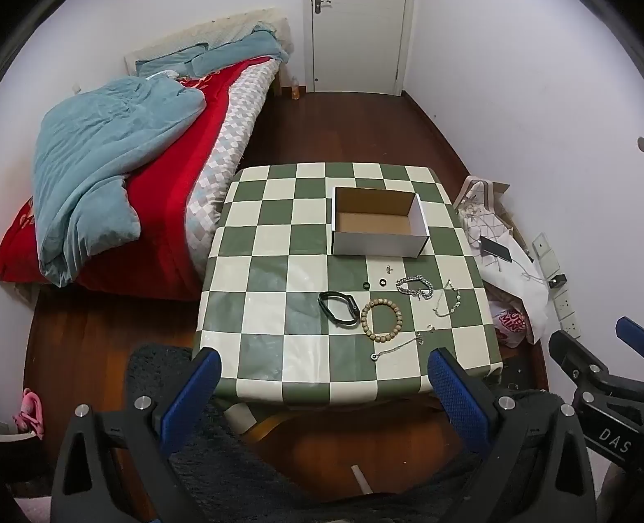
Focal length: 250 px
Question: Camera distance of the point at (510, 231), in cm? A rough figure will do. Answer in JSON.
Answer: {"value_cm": 86}

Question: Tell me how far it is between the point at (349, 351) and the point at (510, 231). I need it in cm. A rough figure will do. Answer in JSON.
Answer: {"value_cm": 94}

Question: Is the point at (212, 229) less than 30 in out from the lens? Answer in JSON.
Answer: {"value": true}

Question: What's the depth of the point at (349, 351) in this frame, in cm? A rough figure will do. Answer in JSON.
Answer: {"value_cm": 39}

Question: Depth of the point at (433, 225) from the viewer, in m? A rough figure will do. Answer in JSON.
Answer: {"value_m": 0.54}

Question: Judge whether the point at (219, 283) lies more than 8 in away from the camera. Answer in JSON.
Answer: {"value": true}

